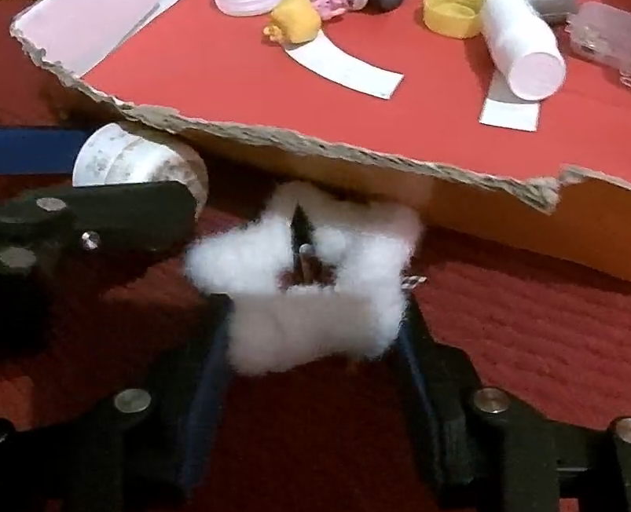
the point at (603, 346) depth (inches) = 4.7
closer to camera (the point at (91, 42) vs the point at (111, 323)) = point at (111, 323)
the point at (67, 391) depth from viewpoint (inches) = 5.0
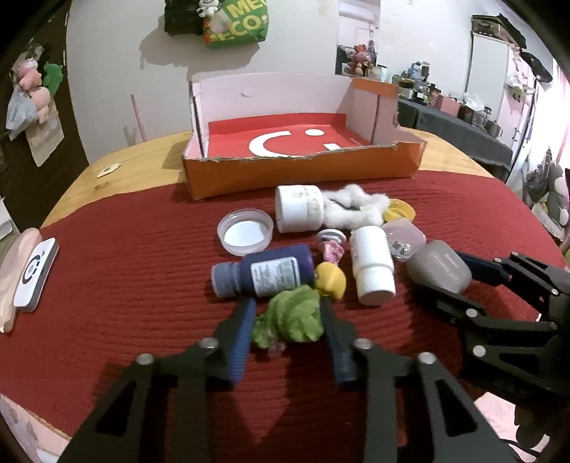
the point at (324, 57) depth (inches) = 37.4
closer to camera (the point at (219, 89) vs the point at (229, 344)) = point at (229, 344)
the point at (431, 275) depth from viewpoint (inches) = 4.8
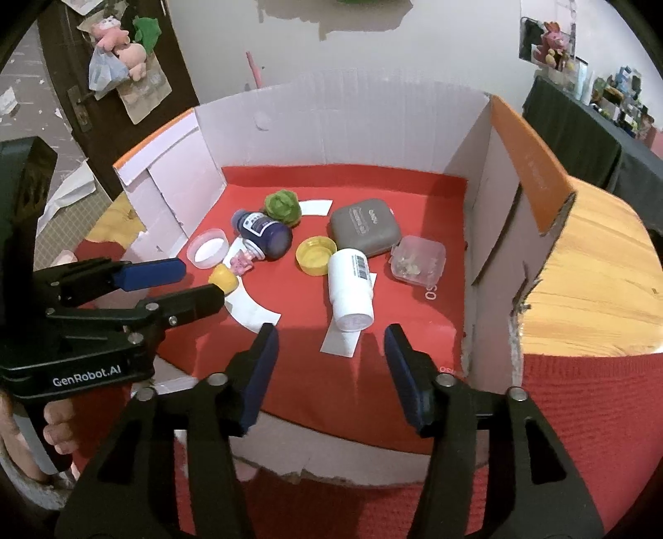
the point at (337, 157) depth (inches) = 8.5
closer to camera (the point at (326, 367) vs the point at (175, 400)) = point at (175, 400)
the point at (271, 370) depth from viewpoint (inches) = 3.8
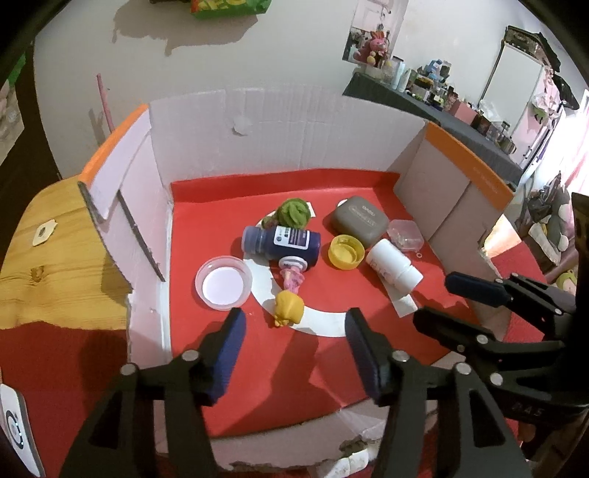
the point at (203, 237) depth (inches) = 7.3
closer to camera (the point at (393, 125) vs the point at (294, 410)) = point at (294, 410)
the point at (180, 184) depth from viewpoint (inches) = 7.4
